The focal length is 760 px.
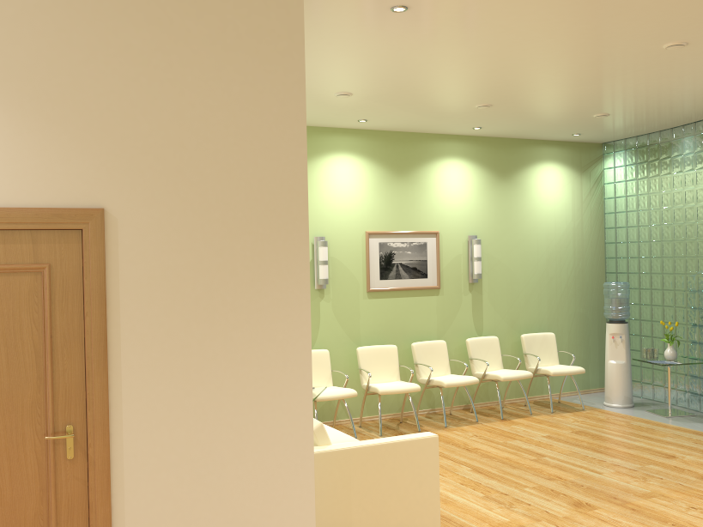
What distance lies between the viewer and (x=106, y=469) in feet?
11.4

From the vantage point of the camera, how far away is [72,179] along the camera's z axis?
342cm

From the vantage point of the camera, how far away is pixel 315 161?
847cm

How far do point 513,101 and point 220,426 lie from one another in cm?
491

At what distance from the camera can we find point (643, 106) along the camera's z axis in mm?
7831

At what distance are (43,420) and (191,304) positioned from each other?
2.77ft

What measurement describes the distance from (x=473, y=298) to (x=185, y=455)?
6.23 meters

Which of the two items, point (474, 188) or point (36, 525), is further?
point (474, 188)

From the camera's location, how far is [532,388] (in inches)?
387

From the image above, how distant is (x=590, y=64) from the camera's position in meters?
6.06

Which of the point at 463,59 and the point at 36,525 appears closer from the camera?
the point at 36,525

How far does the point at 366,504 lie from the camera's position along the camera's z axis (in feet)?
15.0

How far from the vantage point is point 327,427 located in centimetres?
614

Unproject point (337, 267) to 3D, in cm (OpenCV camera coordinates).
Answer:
(-16, 4, 858)

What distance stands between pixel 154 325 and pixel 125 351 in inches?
7.1

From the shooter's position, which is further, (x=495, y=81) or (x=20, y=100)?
(x=495, y=81)

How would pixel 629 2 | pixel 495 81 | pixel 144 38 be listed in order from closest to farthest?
pixel 144 38
pixel 629 2
pixel 495 81

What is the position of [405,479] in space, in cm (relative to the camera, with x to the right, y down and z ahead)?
(33, 133, 470)

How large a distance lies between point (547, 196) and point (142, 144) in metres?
7.30

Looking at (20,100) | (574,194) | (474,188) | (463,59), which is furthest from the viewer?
(574,194)

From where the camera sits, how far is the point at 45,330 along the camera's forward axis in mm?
3373

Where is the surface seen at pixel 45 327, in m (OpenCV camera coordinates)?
(-1.37, 0.29, 3.37)

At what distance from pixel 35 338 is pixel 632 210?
8.35 meters
